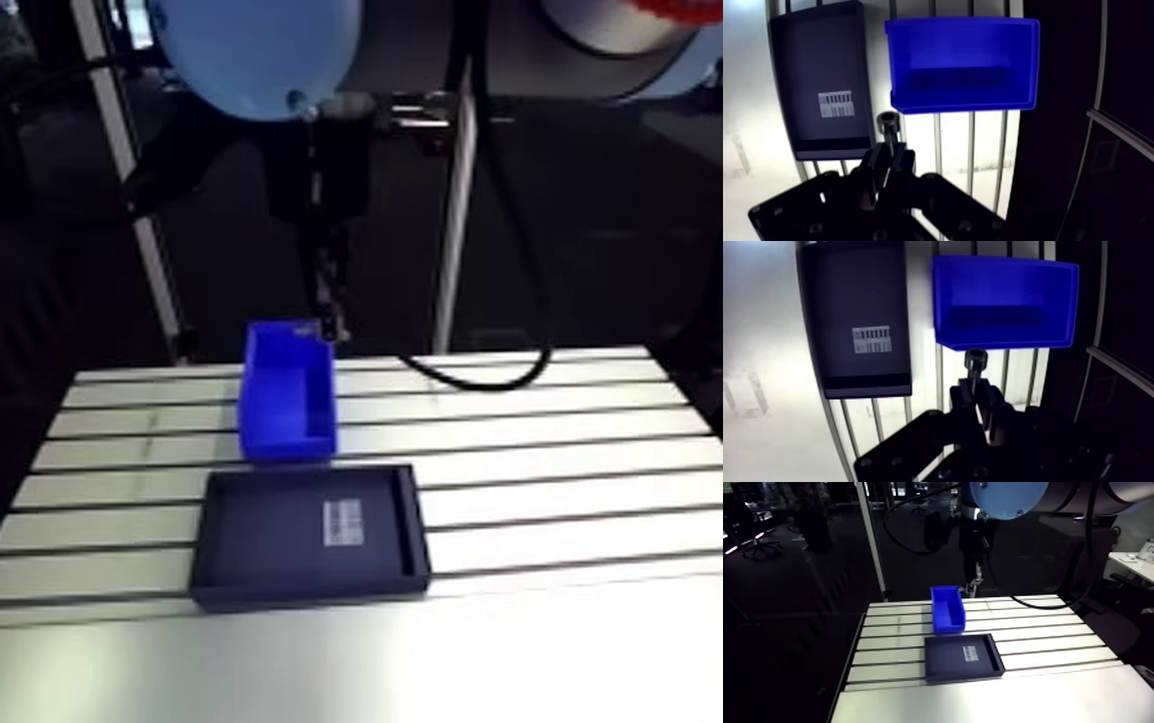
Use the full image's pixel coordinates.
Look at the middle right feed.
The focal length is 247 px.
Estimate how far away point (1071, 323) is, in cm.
26.3
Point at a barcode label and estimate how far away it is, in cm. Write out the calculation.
Pixel: (872, 340)
Opposite edges: (853, 341), (890, 338)
Apparent size = √((890 − 853)² + (341 − 338)²) = 37 px
True size ≈ 5.1 cm
Depth = focal length × true size / apparent size = 247 × 5.1 / 37 = 34.0 cm
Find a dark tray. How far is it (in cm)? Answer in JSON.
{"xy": [851, 292], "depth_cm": 29.4}
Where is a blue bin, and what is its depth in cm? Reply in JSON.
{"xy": [1003, 336], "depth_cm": 28.9}
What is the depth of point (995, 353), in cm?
35.0
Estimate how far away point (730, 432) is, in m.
0.358
